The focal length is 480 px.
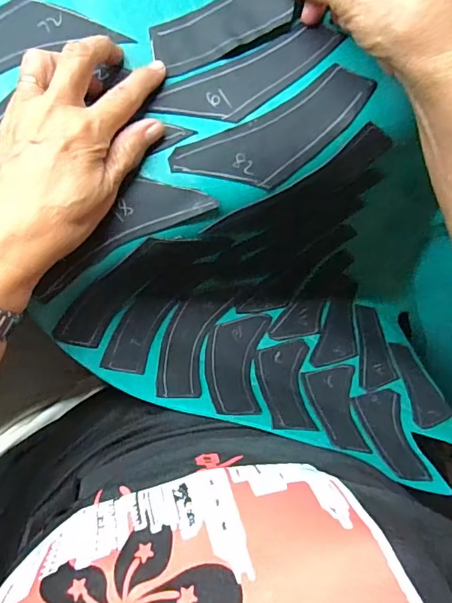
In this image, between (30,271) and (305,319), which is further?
(305,319)

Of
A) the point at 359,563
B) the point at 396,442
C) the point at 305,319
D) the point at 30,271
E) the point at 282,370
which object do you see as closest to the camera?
the point at 359,563

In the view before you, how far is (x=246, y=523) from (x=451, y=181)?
230mm

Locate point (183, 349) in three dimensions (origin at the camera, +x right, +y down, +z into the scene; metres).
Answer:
(-0.035, 0.039, 0.391)

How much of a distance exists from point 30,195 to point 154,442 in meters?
0.179

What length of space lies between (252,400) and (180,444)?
0.251ft

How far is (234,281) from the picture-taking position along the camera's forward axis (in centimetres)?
41.8

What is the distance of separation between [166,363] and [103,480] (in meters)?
0.099

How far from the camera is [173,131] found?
1.012 ft

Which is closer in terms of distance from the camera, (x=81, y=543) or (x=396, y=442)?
(x=81, y=543)

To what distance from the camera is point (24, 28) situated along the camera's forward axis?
297 millimetres

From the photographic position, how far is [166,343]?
38.0 centimetres

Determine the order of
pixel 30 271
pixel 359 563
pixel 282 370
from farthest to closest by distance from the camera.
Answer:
pixel 282 370 > pixel 30 271 > pixel 359 563

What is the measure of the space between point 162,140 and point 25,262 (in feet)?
0.396

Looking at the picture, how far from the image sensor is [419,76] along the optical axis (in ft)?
0.908

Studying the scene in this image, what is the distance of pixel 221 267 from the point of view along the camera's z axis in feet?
1.313

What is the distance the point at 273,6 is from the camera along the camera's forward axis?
32.1 centimetres

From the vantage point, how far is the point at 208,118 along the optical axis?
0.314 m

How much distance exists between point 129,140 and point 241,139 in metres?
0.073

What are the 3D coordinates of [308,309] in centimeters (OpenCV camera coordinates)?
(8.1, 0.7, 49.5)

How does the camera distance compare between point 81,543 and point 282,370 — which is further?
point 282,370

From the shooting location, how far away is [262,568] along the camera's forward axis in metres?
0.205

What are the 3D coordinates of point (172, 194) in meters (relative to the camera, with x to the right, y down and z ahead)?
(-0.035, -0.070, 0.311)
